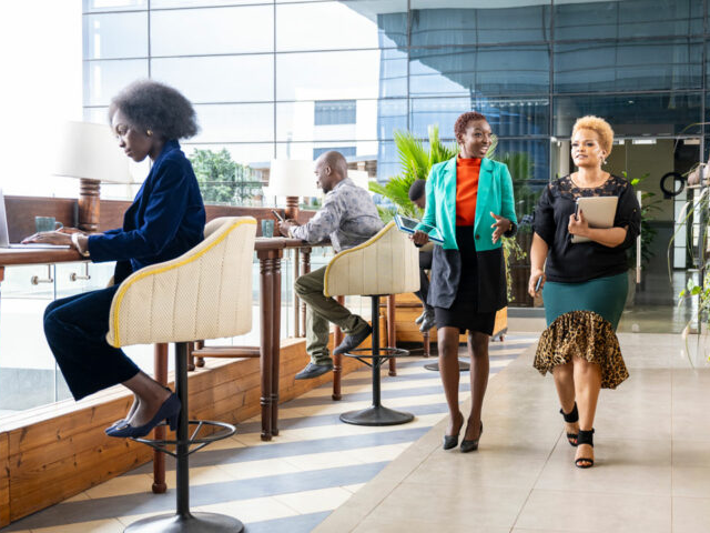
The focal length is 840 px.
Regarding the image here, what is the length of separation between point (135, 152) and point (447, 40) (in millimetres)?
8999

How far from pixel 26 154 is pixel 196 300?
6.38 feet

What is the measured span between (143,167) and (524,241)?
5.83 m

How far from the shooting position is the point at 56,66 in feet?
50.5

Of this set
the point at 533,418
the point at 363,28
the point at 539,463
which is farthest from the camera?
the point at 363,28

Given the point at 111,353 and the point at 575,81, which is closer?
the point at 111,353

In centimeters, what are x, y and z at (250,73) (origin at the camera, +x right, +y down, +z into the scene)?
(-168, -310, 1367)

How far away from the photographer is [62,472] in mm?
3153

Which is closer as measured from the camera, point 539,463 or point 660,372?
point 539,463

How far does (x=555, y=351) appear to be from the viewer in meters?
3.59

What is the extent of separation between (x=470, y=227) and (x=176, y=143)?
1.40 metres

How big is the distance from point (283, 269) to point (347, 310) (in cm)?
74

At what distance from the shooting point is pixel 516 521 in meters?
2.76

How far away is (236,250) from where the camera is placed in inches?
111

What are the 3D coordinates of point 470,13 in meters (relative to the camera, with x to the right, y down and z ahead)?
(1.55, -3.36, 11.17)

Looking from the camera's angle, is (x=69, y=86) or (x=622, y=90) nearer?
(x=622, y=90)

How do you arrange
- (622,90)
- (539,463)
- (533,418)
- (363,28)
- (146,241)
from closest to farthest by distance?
(146,241) < (539,463) < (533,418) < (622,90) < (363,28)

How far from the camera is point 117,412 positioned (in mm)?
3473

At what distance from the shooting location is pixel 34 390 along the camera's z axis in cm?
345

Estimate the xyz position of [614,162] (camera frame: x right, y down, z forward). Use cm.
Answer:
(326, -131, 1047)

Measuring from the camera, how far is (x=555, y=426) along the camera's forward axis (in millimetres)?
4186

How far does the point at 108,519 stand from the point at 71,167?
4.95 feet

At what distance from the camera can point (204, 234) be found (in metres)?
3.08
